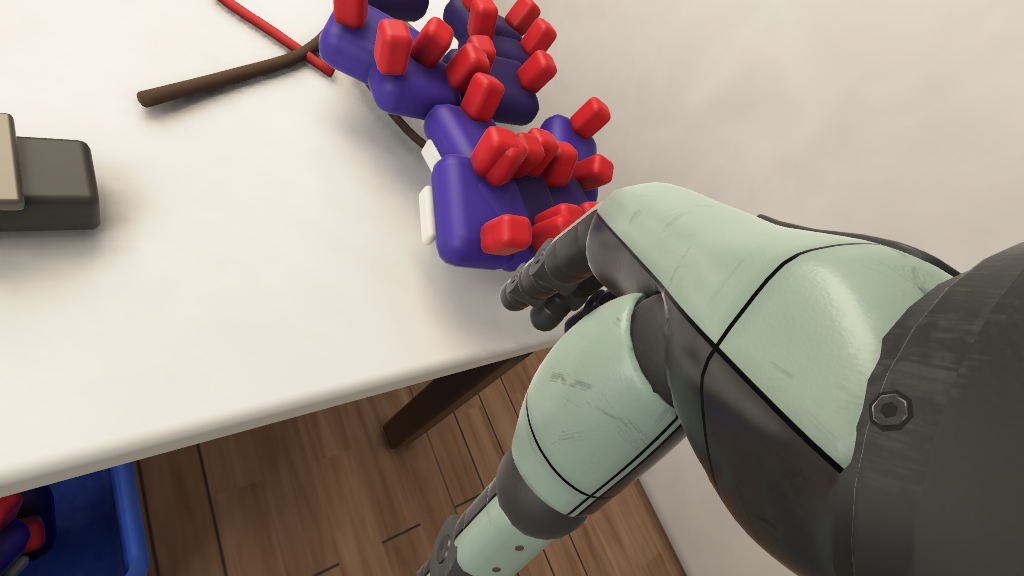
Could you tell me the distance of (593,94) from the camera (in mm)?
1588

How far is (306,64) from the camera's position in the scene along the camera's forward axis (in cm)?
69.2

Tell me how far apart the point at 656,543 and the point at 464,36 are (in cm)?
149.9

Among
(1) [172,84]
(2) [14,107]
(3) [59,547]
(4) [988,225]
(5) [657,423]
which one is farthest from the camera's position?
(4) [988,225]

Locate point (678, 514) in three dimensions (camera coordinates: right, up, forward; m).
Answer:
(0.510, -0.694, 1.529)

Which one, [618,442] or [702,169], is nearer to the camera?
[618,442]

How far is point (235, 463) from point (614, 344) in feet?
3.922

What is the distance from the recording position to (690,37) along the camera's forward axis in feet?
4.369

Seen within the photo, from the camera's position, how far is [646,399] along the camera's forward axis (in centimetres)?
8.6

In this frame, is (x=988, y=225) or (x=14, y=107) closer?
(x=14, y=107)

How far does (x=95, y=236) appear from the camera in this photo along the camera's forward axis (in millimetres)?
437

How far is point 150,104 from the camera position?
514mm

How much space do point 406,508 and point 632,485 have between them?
0.770 meters

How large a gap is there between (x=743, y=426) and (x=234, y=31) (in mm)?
789

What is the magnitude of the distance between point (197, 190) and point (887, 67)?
4.146 feet

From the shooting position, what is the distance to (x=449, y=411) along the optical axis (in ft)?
3.533

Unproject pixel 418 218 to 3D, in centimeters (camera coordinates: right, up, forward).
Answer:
(-12.3, 9.1, 65.6)

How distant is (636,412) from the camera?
0.285 ft

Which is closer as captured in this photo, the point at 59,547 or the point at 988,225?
the point at 59,547

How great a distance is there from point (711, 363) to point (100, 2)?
0.773 meters

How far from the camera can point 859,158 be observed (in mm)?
1083

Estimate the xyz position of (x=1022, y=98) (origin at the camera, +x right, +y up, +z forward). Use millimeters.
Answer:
(913, 339, 892)

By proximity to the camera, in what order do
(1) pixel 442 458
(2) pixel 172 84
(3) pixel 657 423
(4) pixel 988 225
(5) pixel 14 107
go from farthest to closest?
(1) pixel 442 458 > (4) pixel 988 225 > (2) pixel 172 84 > (5) pixel 14 107 > (3) pixel 657 423
